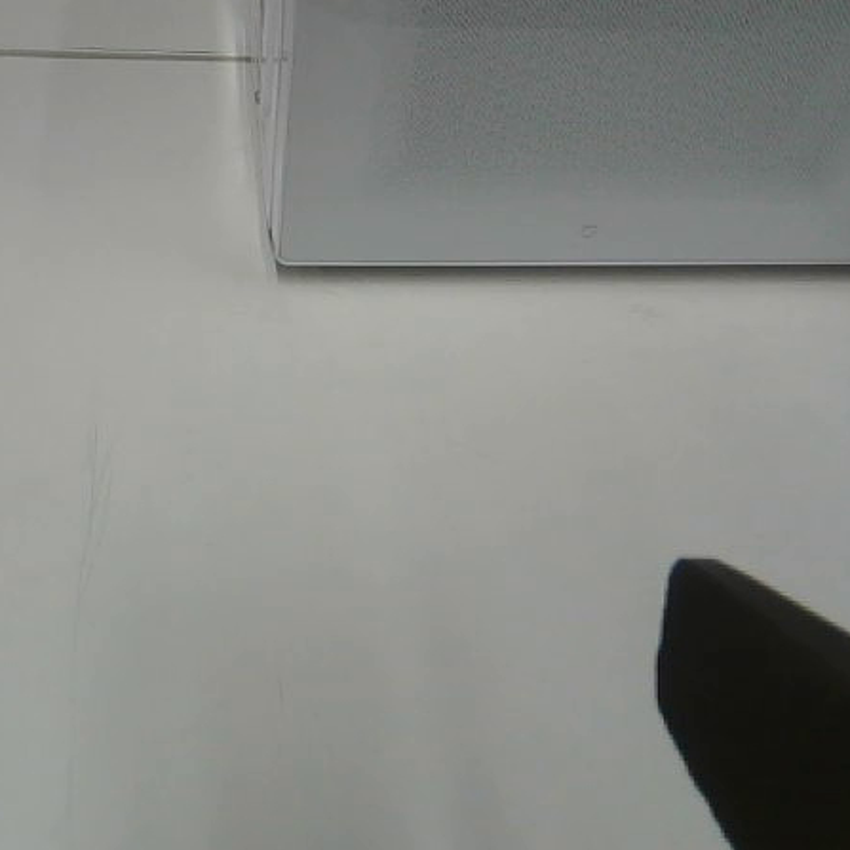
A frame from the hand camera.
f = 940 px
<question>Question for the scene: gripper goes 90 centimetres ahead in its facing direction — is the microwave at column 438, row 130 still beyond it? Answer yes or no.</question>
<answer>No</answer>
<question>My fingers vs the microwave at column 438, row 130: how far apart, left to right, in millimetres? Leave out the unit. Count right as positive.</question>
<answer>+80</answer>
